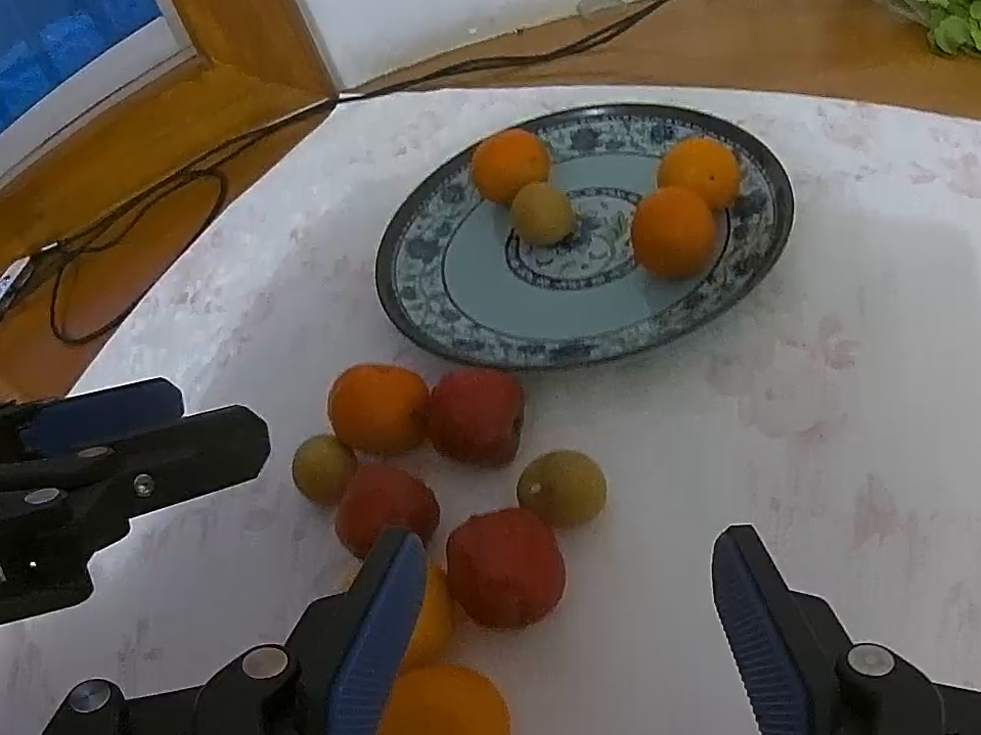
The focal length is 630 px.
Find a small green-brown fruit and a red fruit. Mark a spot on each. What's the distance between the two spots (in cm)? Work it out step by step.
Small green-brown fruit: pixel (561, 488), depth ≈ 17.5 cm
Red fruit: pixel (505, 565), depth ≈ 15.6 cm
Gap in the image plane ≈ 2.2 cm
Depth gap = 17.5 − 15.6 = 1.9 cm
Distance = √(gap in the image plane² + depth gap²) = √(2.2² + 1.9²) = 2.9 cm
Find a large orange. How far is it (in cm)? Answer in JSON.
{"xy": [440, 725], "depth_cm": 13.1}
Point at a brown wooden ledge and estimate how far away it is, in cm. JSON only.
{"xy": [826, 49], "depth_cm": 36.2}
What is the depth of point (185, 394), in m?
0.268
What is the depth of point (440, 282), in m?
0.263
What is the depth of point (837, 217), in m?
0.247
